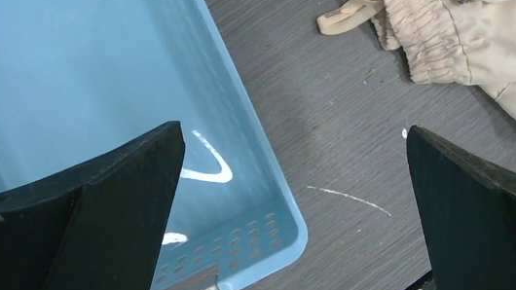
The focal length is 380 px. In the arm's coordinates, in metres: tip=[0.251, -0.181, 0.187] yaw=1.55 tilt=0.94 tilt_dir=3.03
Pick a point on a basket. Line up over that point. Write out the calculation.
Basket: at (106, 47)
Where the gripper would land: (272, 120)
Offset right in the picture ~ -0.133 m
Offset up in the picture ~ 0.057 m
Picture right, in the arm's axes = (cos(yaw), sin(yaw)) = (cos(1.55), sin(1.55)) = (0.021, 1.000)
Picture up, in the arm's axes = (-sin(yaw), cos(yaw)) = (-1.000, 0.021)
Move = offset right * picture right + offset up * picture up = -0.133 * (0.021, 1.000) + 0.057 * (-1.000, 0.021) = (-0.060, -0.132) m
Target = tip + move = (0.251, -0.181) + (-0.060, -0.132) = (0.191, -0.313) m
Distance to move = sqrt((-0.060)**2 + (-0.132)**2) = 0.145 m
Lined up already (within 0.02 m)? 0.145 >= 0.02, so no
